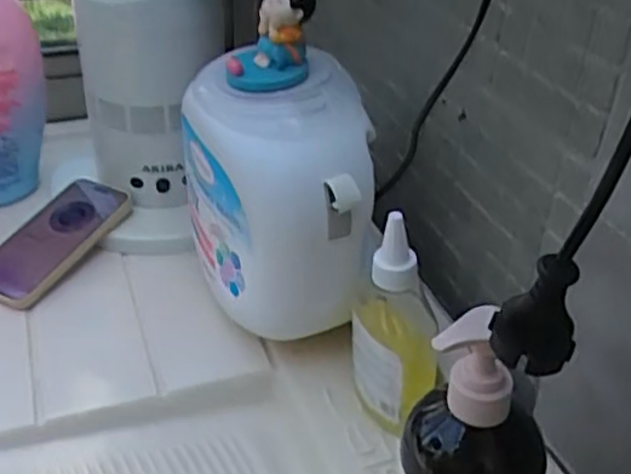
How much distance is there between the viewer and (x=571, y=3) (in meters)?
0.466

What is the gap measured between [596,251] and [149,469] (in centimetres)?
34.6

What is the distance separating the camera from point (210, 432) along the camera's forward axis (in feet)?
1.957

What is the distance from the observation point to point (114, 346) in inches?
24.74

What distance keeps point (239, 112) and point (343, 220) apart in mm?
106

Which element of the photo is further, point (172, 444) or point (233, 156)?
point (172, 444)

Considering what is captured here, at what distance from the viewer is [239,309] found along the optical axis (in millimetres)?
628

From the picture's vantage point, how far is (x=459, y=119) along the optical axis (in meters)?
0.613

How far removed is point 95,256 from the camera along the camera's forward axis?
2.370ft

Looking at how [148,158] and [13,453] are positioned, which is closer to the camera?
[13,453]

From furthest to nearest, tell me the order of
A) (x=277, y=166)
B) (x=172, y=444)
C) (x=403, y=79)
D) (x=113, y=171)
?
1. (x=113, y=171)
2. (x=403, y=79)
3. (x=172, y=444)
4. (x=277, y=166)

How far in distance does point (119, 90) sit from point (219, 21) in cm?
16.2

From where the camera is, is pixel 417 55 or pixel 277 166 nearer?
pixel 277 166

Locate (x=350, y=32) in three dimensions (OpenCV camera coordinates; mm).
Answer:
(32, -186, 690)

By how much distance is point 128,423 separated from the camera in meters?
0.593

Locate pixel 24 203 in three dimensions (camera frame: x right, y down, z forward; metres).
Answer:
(-0.298, -0.035, 0.774)

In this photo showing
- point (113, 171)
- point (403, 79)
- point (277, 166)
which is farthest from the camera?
point (113, 171)

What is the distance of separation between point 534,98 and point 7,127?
1.546 ft

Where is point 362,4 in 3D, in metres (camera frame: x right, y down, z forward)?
(0.043, -0.209, 0.680)

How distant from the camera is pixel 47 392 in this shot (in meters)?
0.593

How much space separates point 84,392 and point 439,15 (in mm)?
399

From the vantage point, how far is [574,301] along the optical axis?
46.2 centimetres

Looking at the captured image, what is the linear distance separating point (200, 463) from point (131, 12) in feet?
1.205
